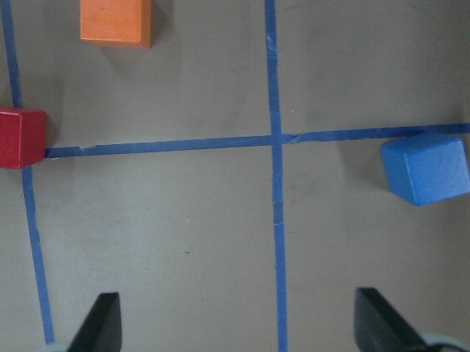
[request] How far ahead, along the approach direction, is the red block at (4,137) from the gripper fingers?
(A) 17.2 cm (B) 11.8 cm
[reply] (A) 17.2 cm
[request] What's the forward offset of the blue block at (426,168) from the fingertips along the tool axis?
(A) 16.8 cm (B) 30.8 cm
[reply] (A) 16.8 cm
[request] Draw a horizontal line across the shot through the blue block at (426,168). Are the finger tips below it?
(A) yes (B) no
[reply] (A) yes
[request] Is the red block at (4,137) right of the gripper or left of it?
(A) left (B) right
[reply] (A) left
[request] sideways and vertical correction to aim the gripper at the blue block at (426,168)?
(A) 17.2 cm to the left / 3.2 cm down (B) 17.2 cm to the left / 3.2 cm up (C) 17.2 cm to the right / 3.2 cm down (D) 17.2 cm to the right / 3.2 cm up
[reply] (D) 17.2 cm to the right / 3.2 cm up
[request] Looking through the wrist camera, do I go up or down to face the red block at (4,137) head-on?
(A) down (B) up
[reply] (B) up
